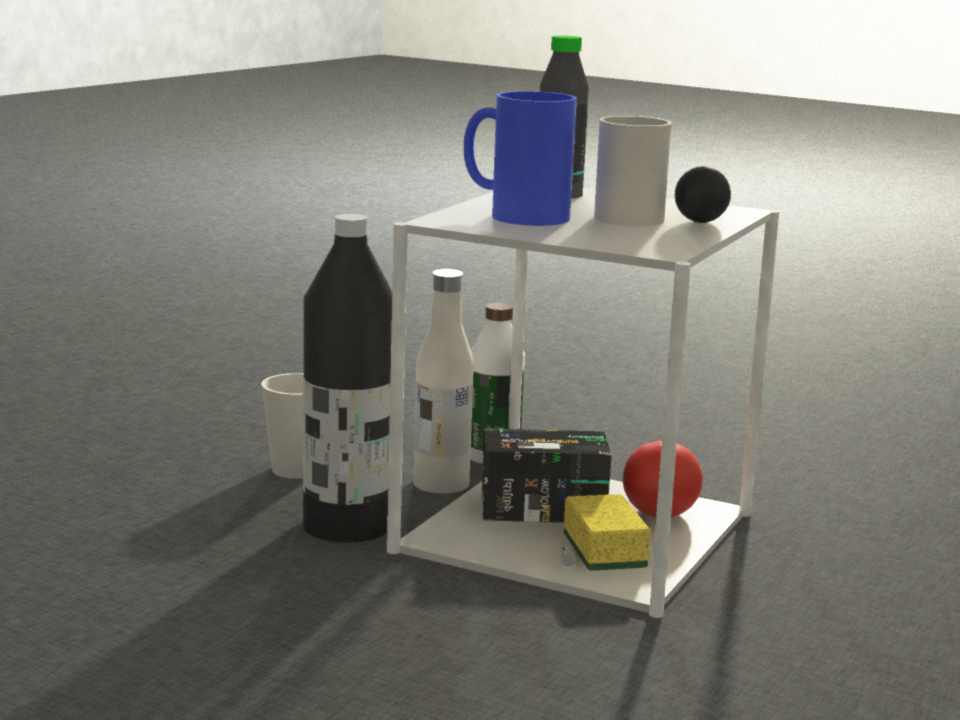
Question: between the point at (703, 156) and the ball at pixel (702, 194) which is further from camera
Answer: Probably the point at (703, 156).

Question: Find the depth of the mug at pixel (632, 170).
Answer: The depth is 4.6 ft.

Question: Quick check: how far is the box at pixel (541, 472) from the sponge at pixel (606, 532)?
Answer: That's roughly 0.4 ft.

